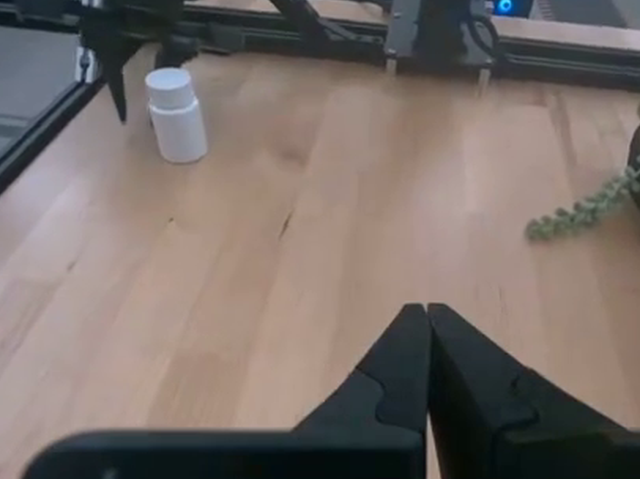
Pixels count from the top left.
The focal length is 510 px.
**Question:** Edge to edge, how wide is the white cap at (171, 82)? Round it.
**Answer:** Approximately 3 centimeters.

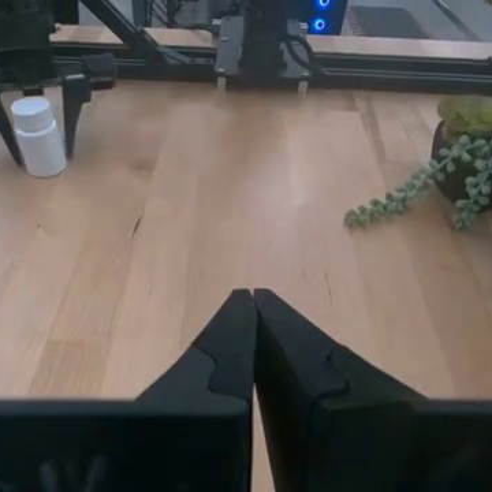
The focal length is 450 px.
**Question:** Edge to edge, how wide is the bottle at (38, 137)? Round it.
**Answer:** Approximately 4 centimeters.

